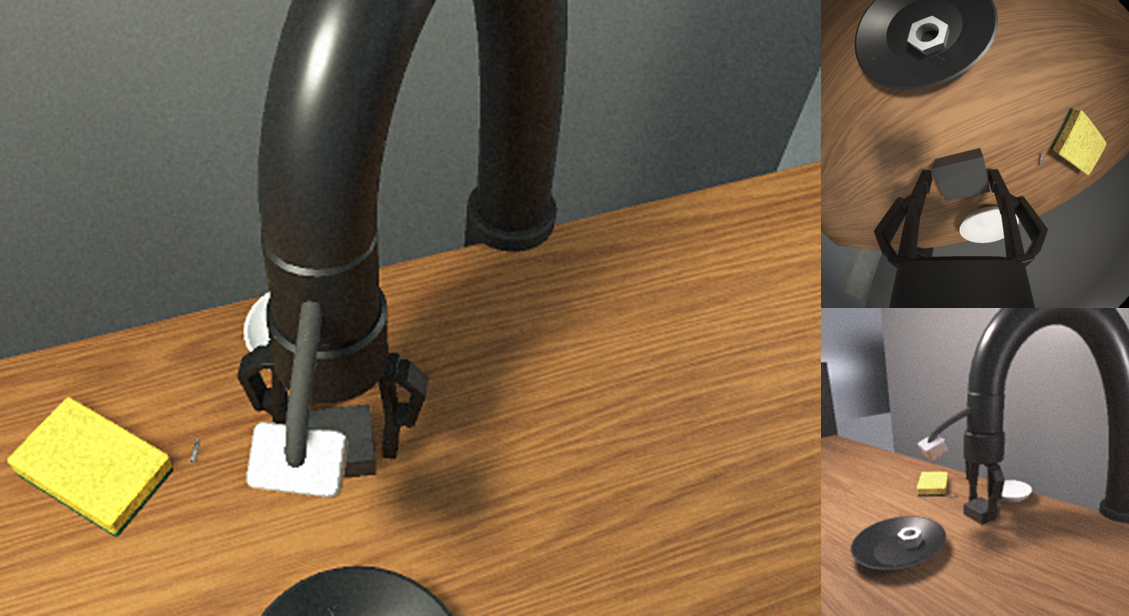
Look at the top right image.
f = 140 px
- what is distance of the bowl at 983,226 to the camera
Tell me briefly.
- The bowl at 983,226 sits 0.244 m from the camera.
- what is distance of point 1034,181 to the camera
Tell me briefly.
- Point 1034,181 sits 0.213 m from the camera.
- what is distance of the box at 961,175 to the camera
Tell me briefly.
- The box at 961,175 sits 0.159 m from the camera.
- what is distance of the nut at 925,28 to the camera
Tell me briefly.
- The nut at 925,28 sits 0.096 m from the camera.
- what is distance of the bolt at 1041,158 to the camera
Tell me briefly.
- The bolt at 1041,158 sits 0.189 m from the camera.
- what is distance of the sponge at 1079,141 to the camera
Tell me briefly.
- The sponge at 1079,141 sits 0.161 m from the camera.
